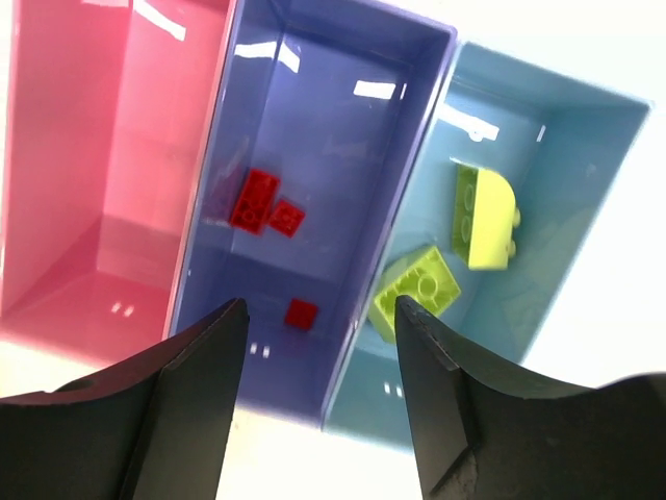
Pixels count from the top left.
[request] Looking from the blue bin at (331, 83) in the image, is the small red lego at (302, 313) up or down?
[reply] Down
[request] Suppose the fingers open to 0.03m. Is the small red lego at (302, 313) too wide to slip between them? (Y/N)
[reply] N
